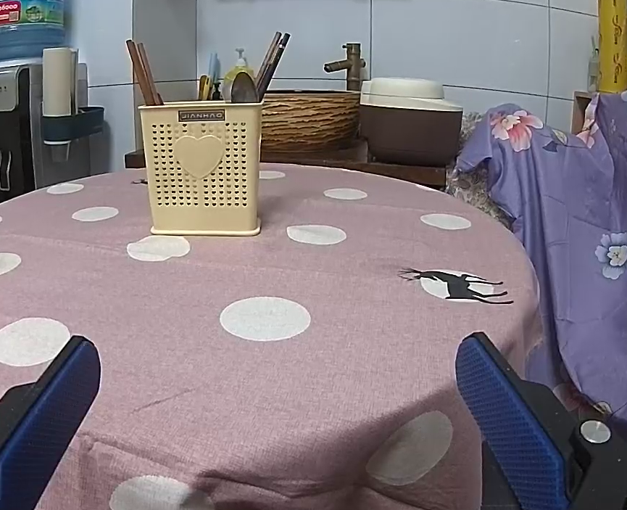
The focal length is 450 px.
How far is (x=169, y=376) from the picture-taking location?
0.274 metres

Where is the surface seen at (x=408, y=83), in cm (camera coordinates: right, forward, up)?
(20.4, 87.0, 35.2)

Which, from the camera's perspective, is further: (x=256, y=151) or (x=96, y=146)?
(x=96, y=146)

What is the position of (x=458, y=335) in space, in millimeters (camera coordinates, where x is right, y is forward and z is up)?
(113, 331, -64)

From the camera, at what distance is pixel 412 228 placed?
56.3 cm

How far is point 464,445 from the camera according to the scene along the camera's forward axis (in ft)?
0.964

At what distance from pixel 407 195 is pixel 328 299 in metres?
0.385

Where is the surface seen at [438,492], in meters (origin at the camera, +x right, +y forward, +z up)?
(0.098, 0.300, -0.185)

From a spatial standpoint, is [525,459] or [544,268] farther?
[544,268]

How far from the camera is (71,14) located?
3.268 ft

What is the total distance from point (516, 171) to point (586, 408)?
1.655 feet

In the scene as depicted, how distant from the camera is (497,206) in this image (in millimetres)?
900

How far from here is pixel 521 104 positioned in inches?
49.98

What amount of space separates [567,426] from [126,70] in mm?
1226

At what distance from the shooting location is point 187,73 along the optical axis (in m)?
1.342

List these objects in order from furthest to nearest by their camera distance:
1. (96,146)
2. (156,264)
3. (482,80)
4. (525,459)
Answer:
(482,80) > (96,146) > (156,264) > (525,459)

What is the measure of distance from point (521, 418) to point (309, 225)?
1.614 feet

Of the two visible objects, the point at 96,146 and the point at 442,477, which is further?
the point at 96,146

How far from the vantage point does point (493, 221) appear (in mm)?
601

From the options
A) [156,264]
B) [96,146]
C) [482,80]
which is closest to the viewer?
[156,264]

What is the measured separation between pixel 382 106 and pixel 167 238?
0.585 meters

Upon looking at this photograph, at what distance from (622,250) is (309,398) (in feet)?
2.999

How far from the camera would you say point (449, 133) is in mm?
906
